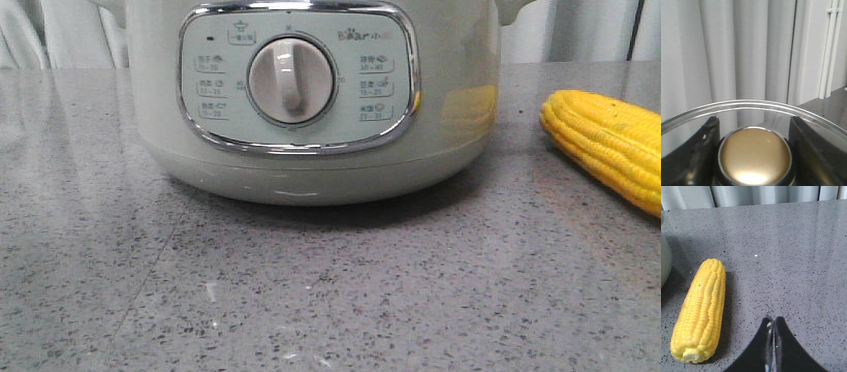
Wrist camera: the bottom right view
how wide would u say the corn @ (700, 308) is
(Unit: inches) Return JSON.

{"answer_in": 1.9}

Could you estimate how far the corn @ (700, 308) is from the camera, in inches? Return JSON.

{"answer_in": 8.9}

